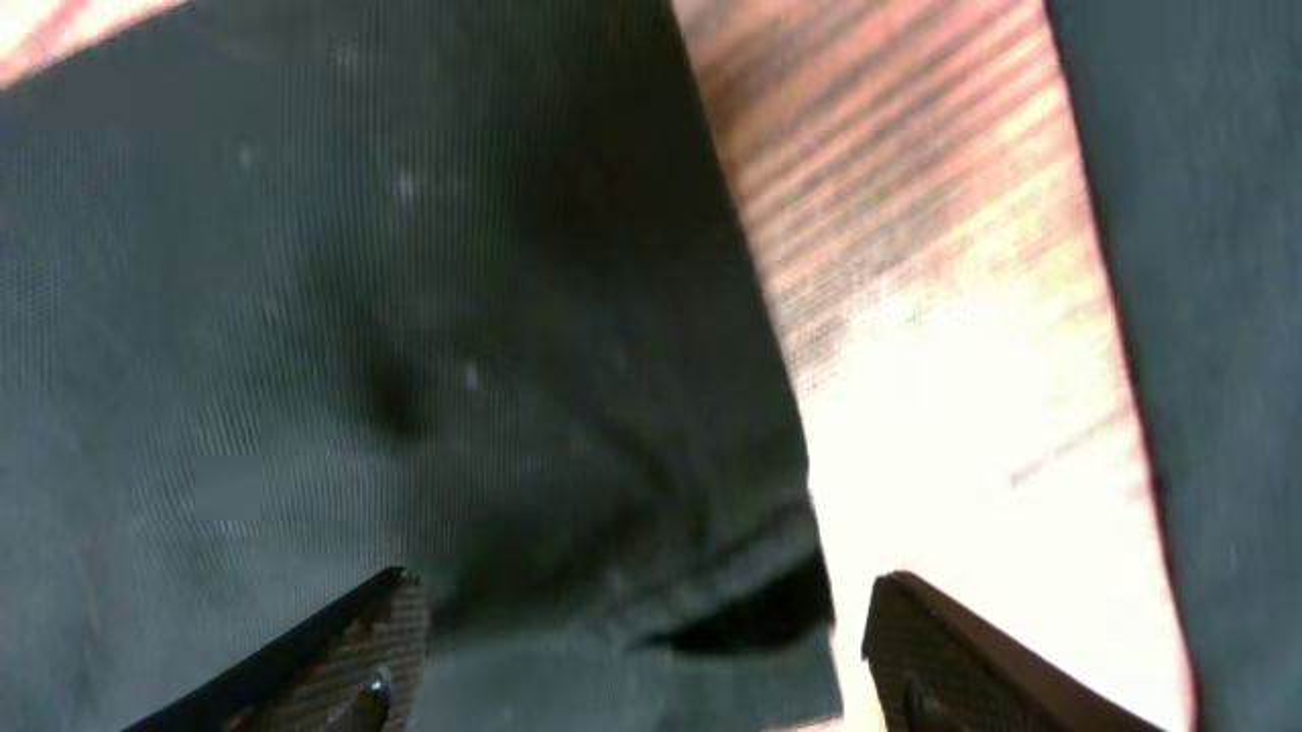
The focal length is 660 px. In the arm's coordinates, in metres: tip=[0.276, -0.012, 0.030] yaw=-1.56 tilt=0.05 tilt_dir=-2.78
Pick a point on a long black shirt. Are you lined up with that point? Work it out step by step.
Long black shirt: at (407, 306)
Going straight down, the gripper lands at: (642, 461)
Gap right in the image ≈ -0.041 m
Gap up in the image ≈ 0.031 m
Image right, in the arm's axes = (cos(yaw), sin(yaw)) = (cos(-1.56), sin(-1.56)) = (0.011, -1.000)
Image up, in the arm's axes = (-sin(yaw), cos(yaw)) = (1.000, 0.011)
Move = gap right × image right + gap up × image up = -0.041 × (0.011, -1.000) + 0.031 × (1.000, 0.011) = (0.031, 0.041) m
Target = tip + move = (0.276, -0.012) + (0.031, 0.041) = (0.307, 0.029) m
Length of the move = √(0.031² + 0.041²) = 0.051 m
Lined up (within 0.02 m)? 0.051 ≥ 0.02, so no
